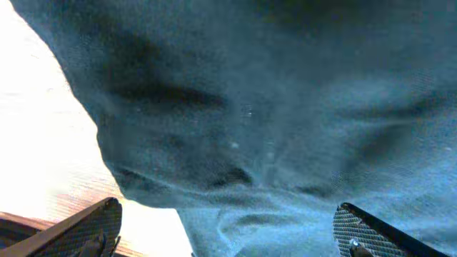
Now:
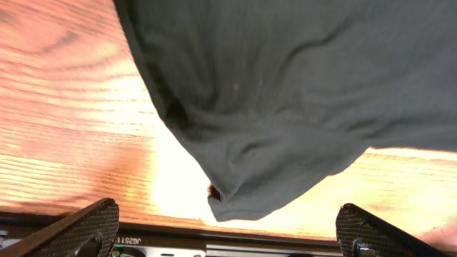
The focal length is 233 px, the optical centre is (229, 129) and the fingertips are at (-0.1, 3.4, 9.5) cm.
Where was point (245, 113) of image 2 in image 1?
[246, 181]
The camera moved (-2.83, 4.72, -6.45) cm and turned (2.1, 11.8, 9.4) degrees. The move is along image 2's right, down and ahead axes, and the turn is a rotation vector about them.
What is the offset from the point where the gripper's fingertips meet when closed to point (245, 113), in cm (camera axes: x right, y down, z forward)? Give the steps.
In image 1: (246, 181)
Lens distortion: small
Without the rotation = (246, 181) rotated by (-2.1, -11.8, -9.4) degrees = (207, 191)
Shift in y = 191 - 113 = 78 px
Pixels from centre = 191 - 129 = 62 px
Depth = (focal length · move down - pixels from centre · move ahead) / shift = (233 · 4.72 - 62 · (-6.45)) / 78 = (1099.76 - (-399.9)) / 78 = 1499.66 / 78 = 19.2 cm
Right of the camera = (x - centre x) · depth / focal length = (245 - 229) · 19.2 / 233 = 1.3 cm
Down from the camera = (y - centre y) · depth / focal length = (113 - 129) · 19.2 / 233 = -1.3 cm
From the fingertips = (right, down, depth) - fingertips = (1.3, -1.3, 19.2) - (-0.1, 3.4, 9.5) = (1.4, -4.7, 9.7) cm
If I closed now, would that point be between the fingertips? no
